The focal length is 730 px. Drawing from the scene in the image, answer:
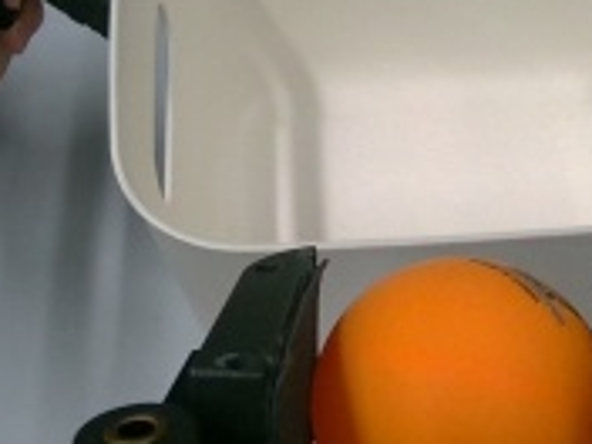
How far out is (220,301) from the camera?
22.4 cm

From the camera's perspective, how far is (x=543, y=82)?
0.39 metres

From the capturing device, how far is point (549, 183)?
0.36 metres

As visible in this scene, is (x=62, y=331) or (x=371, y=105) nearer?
(x=62, y=331)

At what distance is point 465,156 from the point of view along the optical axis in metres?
0.37

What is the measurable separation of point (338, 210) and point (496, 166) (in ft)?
0.28

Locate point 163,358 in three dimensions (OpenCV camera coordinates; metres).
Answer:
(-0.057, 0.061, 0.330)

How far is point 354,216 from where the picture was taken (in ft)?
1.18

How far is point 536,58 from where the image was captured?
384mm

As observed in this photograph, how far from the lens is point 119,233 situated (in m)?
0.36

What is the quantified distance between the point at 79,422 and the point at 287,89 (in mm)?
188

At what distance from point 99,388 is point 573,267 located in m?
0.21

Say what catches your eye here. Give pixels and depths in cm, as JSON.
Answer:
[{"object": "white plastic bin", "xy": [549, 206], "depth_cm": 35.8}]

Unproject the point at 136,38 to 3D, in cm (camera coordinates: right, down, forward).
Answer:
(-5.0, -5.8, 24.3)

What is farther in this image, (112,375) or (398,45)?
(398,45)

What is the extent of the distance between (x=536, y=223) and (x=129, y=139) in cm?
21.7

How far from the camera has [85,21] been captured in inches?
10.87
